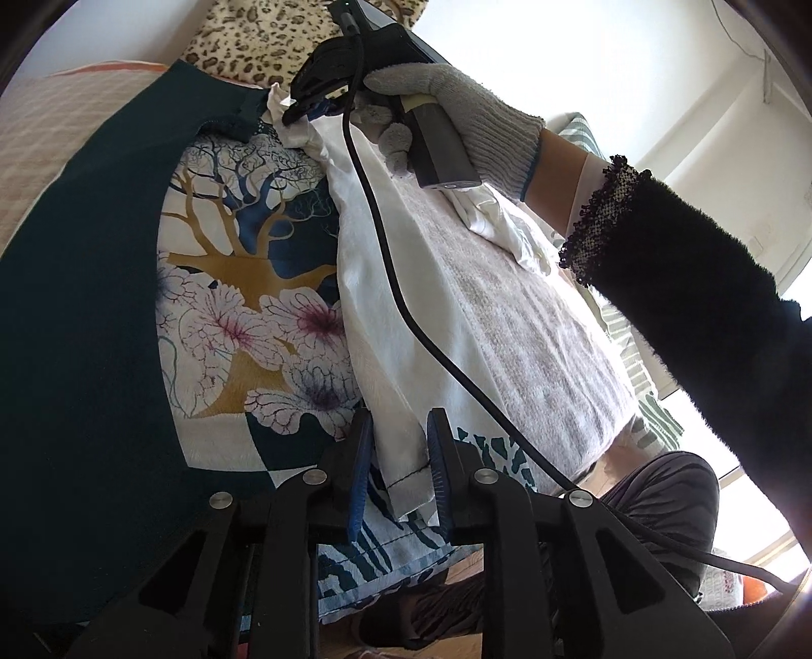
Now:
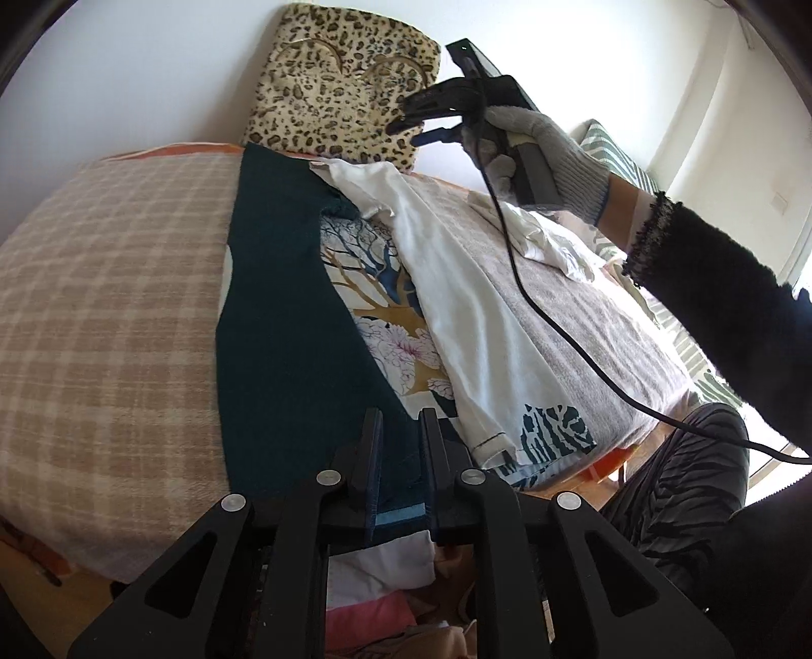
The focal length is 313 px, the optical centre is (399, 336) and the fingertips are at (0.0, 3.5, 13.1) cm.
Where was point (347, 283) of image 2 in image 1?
[186, 216]
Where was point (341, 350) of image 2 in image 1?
[116, 314]
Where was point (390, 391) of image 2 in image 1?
[164, 403]
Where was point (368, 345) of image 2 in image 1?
[165, 314]
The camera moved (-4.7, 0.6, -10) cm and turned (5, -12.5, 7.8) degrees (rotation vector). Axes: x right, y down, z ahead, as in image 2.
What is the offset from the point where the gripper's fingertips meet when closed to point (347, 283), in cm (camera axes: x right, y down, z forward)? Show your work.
In image 1: (186, 216)
Lens distortion: too large to triangulate
Depth by eye ≈ 25.8 cm
Right of the camera ≈ -4.4 cm
Down from the camera ≈ -4.5 cm
From the fingertips = (right, down, depth) - fingertips = (-4.4, -4.5, 25.8) - (0.0, 3.5, 13.1) = (-4.4, -8.0, 12.7) cm
Between the fingers? no
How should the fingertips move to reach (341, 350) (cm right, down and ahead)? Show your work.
In image 1: (116, 314)
Lens distortion: too large to triangulate
Depth by eye ≈ 19.8 cm
Right of the camera = (x - centre x) · depth / focal length = (341 - 399) · 19.8 / 313 = -3.7 cm
Down from the camera = (y - centre y) · depth / focal length = (350 - 336) · 19.8 / 313 = 0.9 cm
From the fingertips = (right, down, depth) - fingertips = (-3.7, 0.9, 19.8) - (0.0, 3.5, 13.1) = (-3.7, -2.6, 6.7) cm
Between the fingers? no
